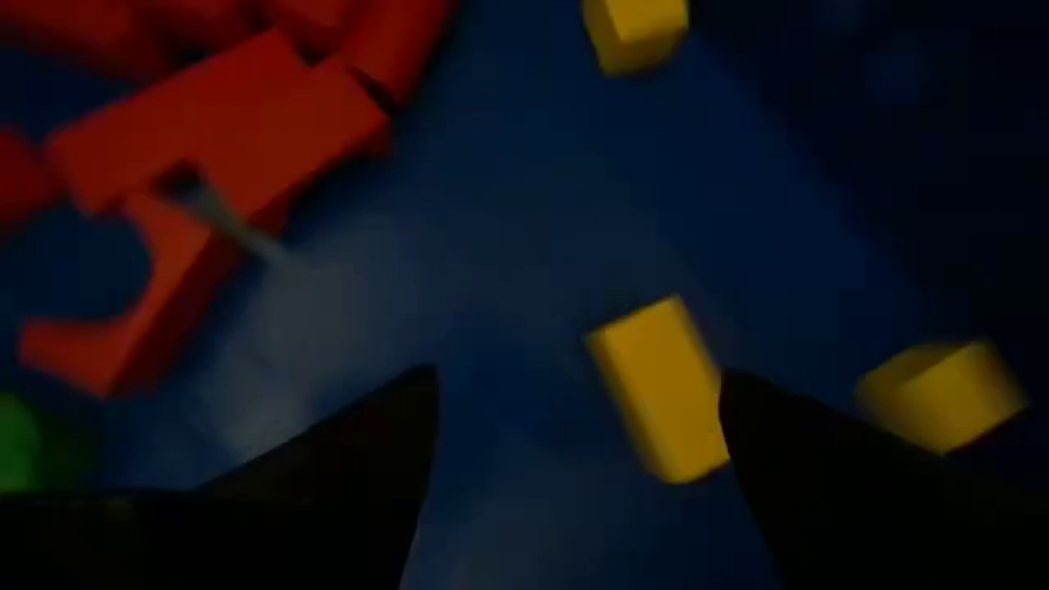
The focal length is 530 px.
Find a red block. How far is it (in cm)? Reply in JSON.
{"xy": [92, 31], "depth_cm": 17.1}
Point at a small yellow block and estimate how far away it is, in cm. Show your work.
Pixel: (635, 27)
Endpoints: (592, 38), (681, 38)
Apparent span = 681 - 592 = 89 px
Real span ≈ 3.5 cm
Depth = focal length × real span / apparent span = 530 × 3.5 / 89 = 20.8 cm
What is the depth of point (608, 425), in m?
0.206
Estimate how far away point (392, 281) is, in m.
0.204
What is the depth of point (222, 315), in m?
0.195
